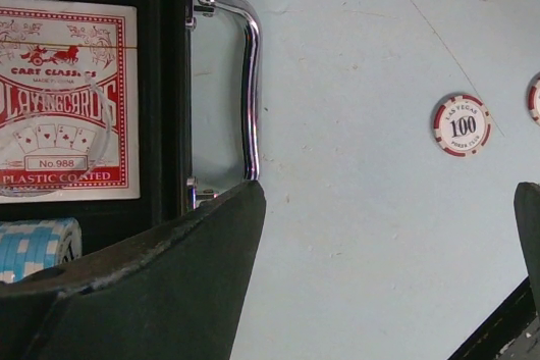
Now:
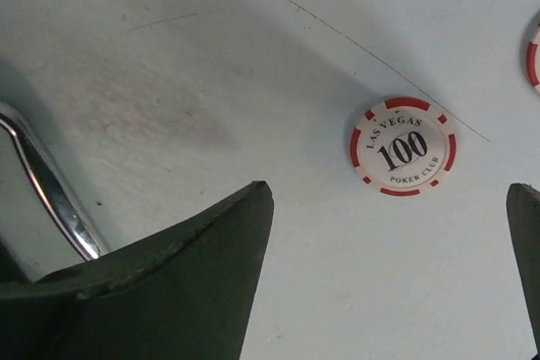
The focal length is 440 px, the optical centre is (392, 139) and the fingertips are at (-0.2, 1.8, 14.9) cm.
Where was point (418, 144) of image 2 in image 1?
[471, 125]
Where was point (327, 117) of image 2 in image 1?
[429, 94]
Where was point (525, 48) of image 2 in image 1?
[530, 88]
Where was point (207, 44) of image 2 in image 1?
[381, 33]
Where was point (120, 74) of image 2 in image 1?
[325, 32]
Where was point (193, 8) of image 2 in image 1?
[382, 12]
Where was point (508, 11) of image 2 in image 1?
[526, 69]
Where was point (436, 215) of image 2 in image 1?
[467, 174]
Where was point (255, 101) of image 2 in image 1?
[394, 72]
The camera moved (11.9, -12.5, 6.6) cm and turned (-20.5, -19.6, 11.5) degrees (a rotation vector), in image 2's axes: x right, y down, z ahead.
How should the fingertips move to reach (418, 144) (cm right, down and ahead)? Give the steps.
In image 1: (471, 125)
Lens distortion: small
Corrected for the turn = (471, 125) rotated by (20.5, 19.6, -11.5) degrees = (637, -94)
Disparity in y = -94 − 144 = -238 px
Pixels from centre = -94 − 139 = -233 px
Depth = (focal length × move down − pixels from centre × move ahead) ÷ disparity = (440 × (-12.5) − (-233) × 6.6) ÷ (-238) = (-5500 − (-1537.8)) ÷ (-238) = -3962.2 ÷ (-238) = 16.6 cm
Right of the camera = (x − centre x) × depth ÷ focal length = (418 − 392) × 16.6 ÷ 440 = 1.0 cm
Down from the camera = (y − centre y) × depth ÷ focal length = (144 − 139) × 16.6 ÷ 440 = 0.2 cm
From the fingertips = (right, down, depth) − fingertips = (1.0, 0.2, 16.6) − (-0.2, 1.8, 14.9) = (1.2, -1.6, 1.7) cm
Is that point where the fingertips would close? no
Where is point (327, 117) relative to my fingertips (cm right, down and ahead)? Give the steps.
In image 1: (429, 94)
Lens distortion: small
Corrected for the turn = (429, 94) rotated by (20.5, 19.6, -11.5) degrees = (576, -119)
Disparity in x = 576 − 327 = 249 px
Pixels from centre = 576 − 392 = 184 px
Depth = (focal length × move right − pixels from centre × move ahead) ÷ disparity = (440 × 11.9 − 184 × 6.6) ÷ 249 = (5236 − 1214.4) ÷ 249 = 4021.6 ÷ 249 = 16.2 cm
Right of the camera = (x − centre x) × depth ÷ focal length = (327 − 392) × 16.2 ÷ 440 = -2.4 cm
Down from the camera = (y − centre y) × depth ÷ focal length = (117 − 139) × 16.2 ÷ 440 = -0.8 cm
From the fingertips = (right, down, depth) − fingertips = (-2.4, -0.8, 16.2) − (-0.2, 1.8, 14.9) = (-2.2, -2.6, 1.3) cm
Is that point where the fingertips would close? no
